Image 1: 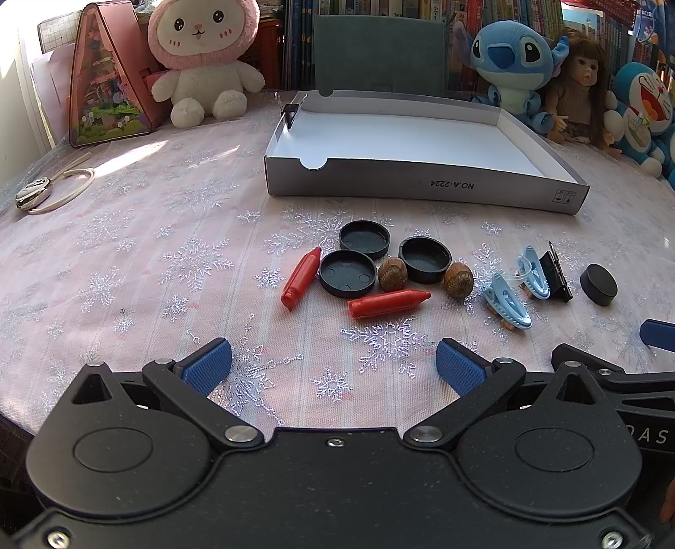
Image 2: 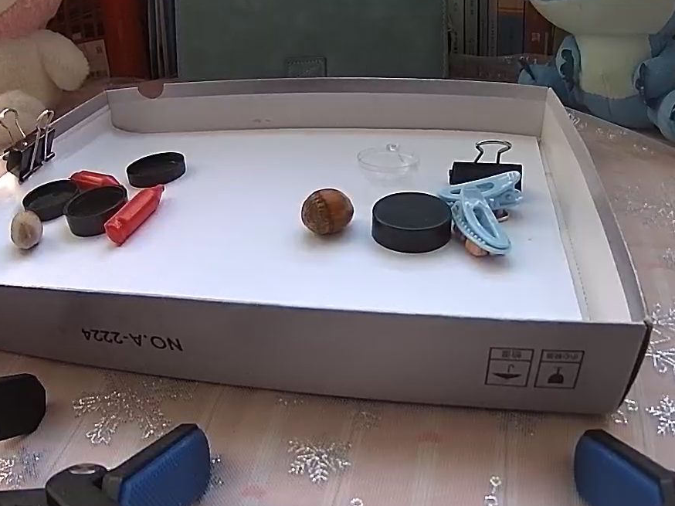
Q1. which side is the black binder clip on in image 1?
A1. right

